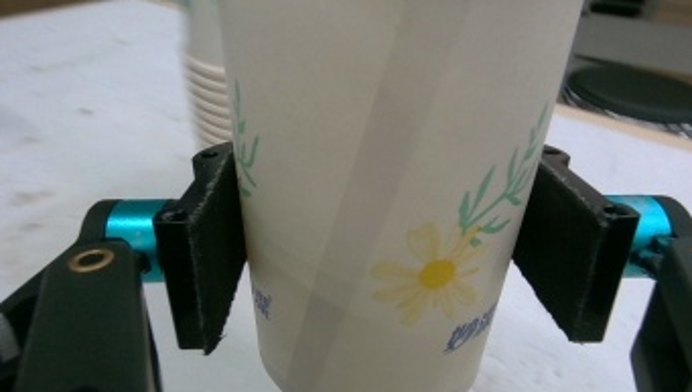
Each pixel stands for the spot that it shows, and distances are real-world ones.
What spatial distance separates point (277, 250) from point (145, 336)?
32mm

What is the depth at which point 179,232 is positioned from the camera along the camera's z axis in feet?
0.240

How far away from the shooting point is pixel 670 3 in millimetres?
1718

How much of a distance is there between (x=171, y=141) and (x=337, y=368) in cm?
27.1

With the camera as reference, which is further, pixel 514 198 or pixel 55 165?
pixel 55 165

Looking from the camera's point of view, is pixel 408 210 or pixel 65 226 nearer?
pixel 408 210

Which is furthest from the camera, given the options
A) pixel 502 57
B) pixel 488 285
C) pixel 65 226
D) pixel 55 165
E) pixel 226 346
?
pixel 55 165

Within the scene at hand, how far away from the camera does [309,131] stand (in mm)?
70

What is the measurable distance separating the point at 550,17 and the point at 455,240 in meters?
0.038

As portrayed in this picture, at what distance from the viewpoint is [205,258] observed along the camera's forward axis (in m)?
0.077

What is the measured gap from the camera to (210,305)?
79 millimetres

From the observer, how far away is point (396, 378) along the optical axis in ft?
0.286

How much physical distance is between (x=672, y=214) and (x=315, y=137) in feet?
0.223

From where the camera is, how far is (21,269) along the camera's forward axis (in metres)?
0.212

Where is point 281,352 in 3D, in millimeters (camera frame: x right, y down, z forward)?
(-14, 33, 94)

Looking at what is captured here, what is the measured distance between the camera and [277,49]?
0.068m

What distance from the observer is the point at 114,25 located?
536 mm

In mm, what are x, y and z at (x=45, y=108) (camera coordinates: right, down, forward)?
(-243, -71, 350)

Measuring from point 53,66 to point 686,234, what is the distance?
0.507 metres

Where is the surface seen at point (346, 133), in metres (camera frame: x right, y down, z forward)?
(0.000, -0.010, 0.068)

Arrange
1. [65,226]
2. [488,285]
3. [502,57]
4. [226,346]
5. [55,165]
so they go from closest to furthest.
[502,57]
[488,285]
[226,346]
[65,226]
[55,165]

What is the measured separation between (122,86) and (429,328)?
15.57 inches

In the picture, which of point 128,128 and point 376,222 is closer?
point 376,222
